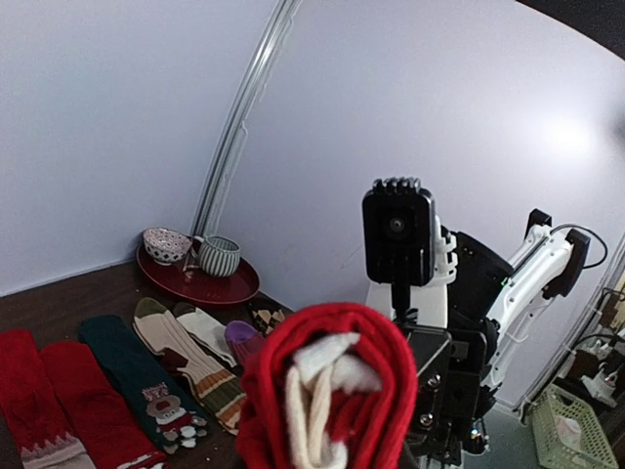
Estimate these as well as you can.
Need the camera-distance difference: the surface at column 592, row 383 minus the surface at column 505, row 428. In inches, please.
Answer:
14.1 inches
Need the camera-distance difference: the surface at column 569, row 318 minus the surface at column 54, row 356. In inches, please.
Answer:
11.4 inches
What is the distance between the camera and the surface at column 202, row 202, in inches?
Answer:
34.6 inches
